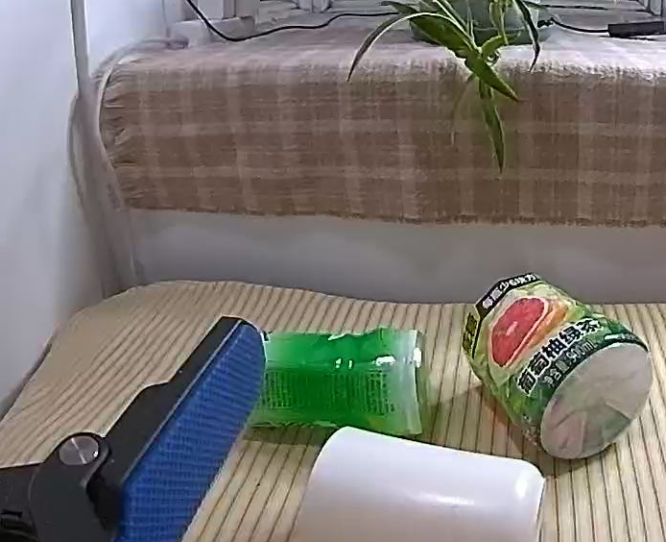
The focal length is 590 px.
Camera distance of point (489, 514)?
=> 22.0 cm
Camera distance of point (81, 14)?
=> 49.6 cm
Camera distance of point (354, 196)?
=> 49.9 cm
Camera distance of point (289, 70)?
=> 46.7 cm
